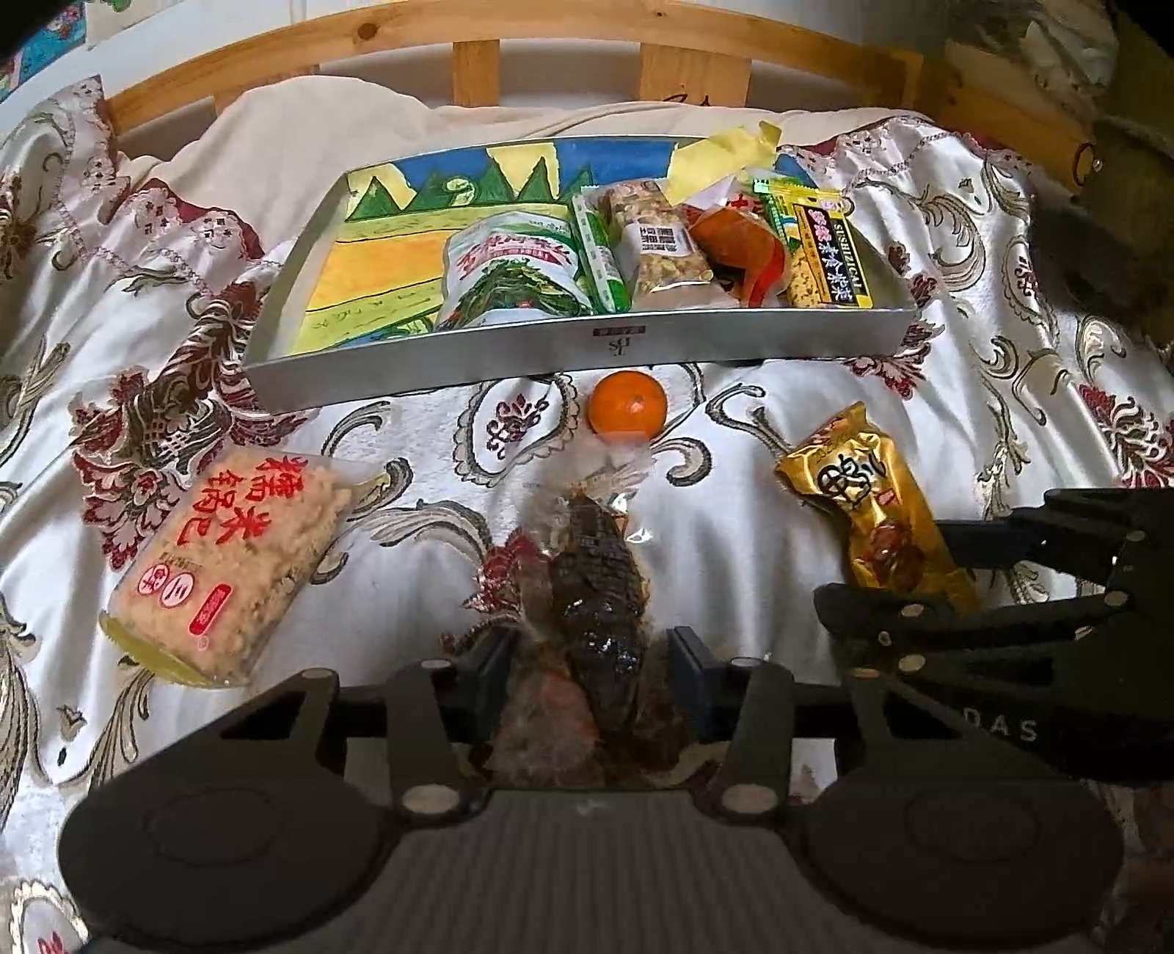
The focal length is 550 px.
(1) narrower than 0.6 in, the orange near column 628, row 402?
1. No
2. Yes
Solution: 1
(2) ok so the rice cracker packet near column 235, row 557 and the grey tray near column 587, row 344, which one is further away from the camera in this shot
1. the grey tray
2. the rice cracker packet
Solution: 1
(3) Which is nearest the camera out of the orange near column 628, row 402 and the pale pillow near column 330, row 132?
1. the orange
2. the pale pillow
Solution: 1
